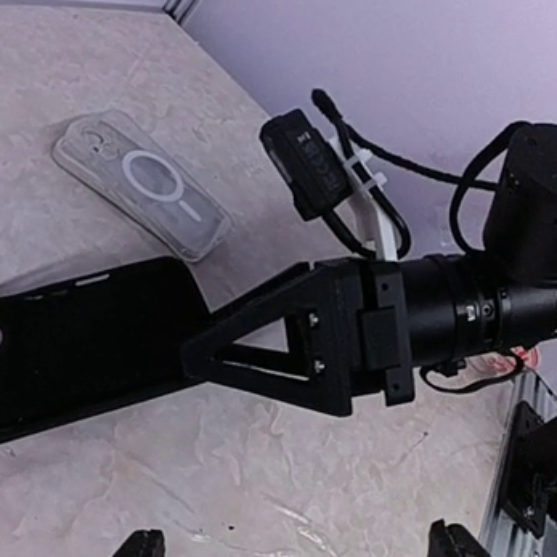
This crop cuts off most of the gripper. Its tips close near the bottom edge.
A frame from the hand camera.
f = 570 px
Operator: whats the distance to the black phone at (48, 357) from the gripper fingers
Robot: The fingertips are 24.6 centimeters from the black phone at (48, 357).
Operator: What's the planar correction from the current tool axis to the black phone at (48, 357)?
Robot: Aligning the claw with the black phone at (48, 357) in the tool frame takes 13.7 centimeters to the left and 8.6 centimeters down.
